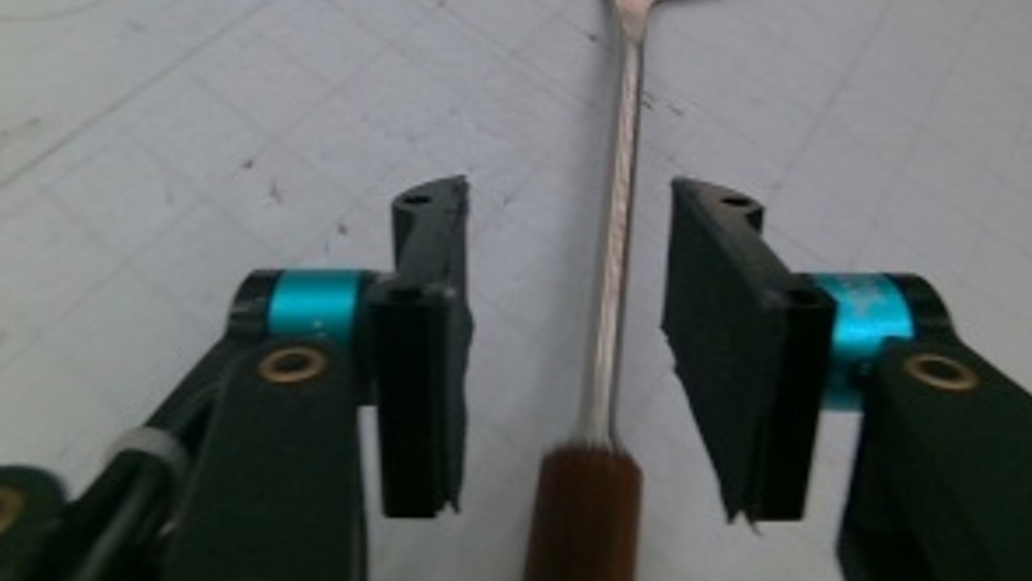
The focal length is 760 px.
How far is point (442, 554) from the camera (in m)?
0.130
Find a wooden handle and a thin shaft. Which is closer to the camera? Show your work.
Wooden handle: at (585, 512), depth ≈ 12.9 cm
Thin shaft: at (634, 1), depth ≈ 20.9 cm
Comparison: 12.9 < 20.9
Closer to the camera: wooden handle
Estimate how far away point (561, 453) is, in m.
0.138
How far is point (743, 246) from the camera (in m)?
0.086
